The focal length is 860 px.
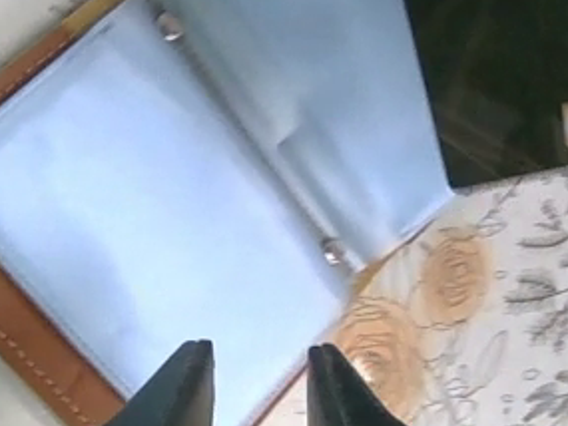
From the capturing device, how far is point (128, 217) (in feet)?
0.62

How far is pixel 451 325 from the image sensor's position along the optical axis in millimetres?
259

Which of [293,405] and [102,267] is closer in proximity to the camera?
[102,267]

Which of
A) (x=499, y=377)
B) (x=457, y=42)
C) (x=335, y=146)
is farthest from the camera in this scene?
(x=499, y=377)

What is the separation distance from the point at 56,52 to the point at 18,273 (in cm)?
4.8

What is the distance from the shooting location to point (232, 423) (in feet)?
0.67

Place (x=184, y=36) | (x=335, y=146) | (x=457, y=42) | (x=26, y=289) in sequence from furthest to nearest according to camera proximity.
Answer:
(x=335, y=146)
(x=184, y=36)
(x=26, y=289)
(x=457, y=42)

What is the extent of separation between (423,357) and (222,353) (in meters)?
0.08

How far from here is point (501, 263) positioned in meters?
0.27

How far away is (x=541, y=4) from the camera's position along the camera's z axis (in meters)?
0.14

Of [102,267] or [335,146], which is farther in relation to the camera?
[335,146]

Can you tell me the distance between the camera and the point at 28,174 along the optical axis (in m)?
0.18

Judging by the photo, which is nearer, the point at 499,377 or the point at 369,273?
the point at 369,273

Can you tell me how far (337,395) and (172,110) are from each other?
10.0 cm

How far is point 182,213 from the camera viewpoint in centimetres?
19.7

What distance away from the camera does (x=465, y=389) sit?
0.26 m

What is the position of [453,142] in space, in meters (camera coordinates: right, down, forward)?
(0.032, -0.013, 0.163)

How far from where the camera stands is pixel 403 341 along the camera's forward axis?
24.9 centimetres

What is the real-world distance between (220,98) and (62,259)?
0.05 m

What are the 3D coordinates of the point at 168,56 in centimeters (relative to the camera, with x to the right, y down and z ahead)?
(-2.6, -3.5, 19.5)

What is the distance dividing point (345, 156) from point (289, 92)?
0.074 feet

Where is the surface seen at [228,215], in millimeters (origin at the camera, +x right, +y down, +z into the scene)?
(-13, 1, 204)
